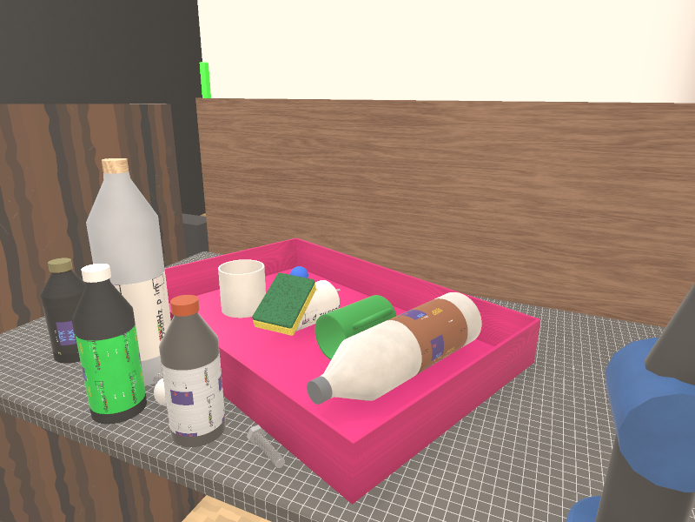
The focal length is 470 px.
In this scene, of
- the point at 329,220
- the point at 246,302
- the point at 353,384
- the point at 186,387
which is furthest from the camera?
the point at 329,220

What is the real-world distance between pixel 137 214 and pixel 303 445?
355 millimetres

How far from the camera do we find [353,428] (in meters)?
0.581

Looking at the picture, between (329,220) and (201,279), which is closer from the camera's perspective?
(201,279)

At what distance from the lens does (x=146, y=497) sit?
1.296m

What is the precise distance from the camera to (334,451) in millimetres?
478

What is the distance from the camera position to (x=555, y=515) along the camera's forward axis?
46.5 centimetres

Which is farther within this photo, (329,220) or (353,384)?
(329,220)

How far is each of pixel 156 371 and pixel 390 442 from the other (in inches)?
14.32

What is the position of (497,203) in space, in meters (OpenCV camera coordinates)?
(0.303, -0.117, 0.951)

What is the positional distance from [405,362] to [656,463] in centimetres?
32.5

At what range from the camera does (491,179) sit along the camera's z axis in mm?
942

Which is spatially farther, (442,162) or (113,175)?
(442,162)

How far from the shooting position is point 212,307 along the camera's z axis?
0.914m

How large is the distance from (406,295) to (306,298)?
22.8 centimetres

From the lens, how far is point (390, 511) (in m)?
0.468

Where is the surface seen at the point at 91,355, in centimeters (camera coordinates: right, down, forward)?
(-30.3, 11.2, 55.7)

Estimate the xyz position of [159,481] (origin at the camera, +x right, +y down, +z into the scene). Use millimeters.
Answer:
(-534, 626, 1335)

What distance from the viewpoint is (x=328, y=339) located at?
0.760m

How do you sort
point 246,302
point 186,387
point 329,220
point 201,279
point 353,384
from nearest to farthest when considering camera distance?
point 186,387, point 353,384, point 246,302, point 201,279, point 329,220

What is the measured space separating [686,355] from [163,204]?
114.8 centimetres

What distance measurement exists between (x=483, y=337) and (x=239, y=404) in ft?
1.360

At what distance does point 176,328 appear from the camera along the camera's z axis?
1.699 ft
